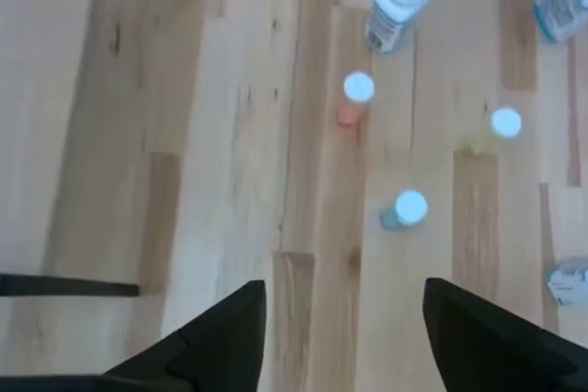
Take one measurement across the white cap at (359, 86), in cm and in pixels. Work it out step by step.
Actual span ≈ 2.8 cm
Edge pixels: (359, 71), (359, 102)
Span in pixels = 102 - 71 = 31 px
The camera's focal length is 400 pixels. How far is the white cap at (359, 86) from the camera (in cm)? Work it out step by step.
Depth = focal length · actual span / span in pixels = 400 · 2.8 / 31 = 36.1 cm
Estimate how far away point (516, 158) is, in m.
0.407
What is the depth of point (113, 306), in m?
0.358
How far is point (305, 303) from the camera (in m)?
0.370
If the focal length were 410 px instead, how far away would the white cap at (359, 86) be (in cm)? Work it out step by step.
Depth = focal length · actual span / span in pixels = 410 · 2.8 / 31 = 37.0 cm
